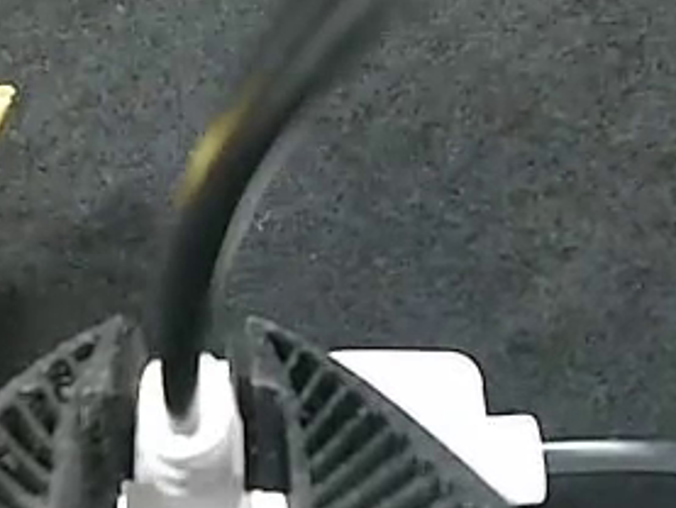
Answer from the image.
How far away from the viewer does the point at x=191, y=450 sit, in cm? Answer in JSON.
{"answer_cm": 12.1}
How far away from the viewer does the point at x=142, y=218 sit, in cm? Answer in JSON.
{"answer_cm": 17.1}
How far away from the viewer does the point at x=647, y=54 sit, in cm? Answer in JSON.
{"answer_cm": 18.0}
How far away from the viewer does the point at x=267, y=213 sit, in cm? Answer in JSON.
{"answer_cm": 17.1}
